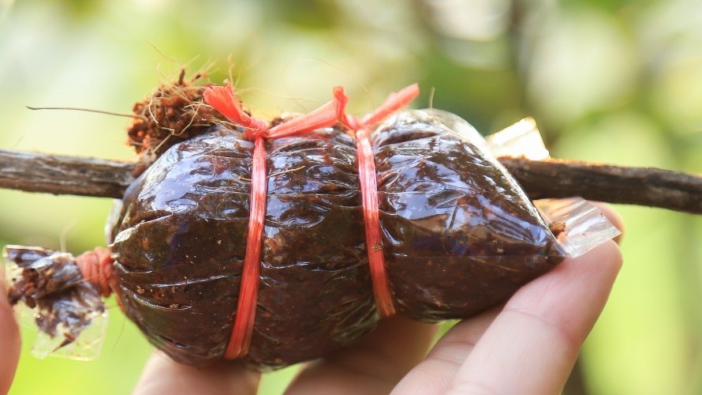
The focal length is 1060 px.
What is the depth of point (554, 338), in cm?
22.7
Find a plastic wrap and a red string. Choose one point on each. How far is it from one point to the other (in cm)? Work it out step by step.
Plastic wrap: at (321, 236), depth: about 23.4 cm
Red string: at (256, 198), depth: about 23.4 cm
Difference across the image: about 1.7 cm
Depth difference = 23.4 - 23.4 = 0.0 cm
Straight-line distance = sqrt(difference across the image^2 + depth difference^2) = sqrt(1.7^2 + 0.0^2) = 1.7 cm
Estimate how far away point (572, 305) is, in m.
0.23
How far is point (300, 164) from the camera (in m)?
0.24
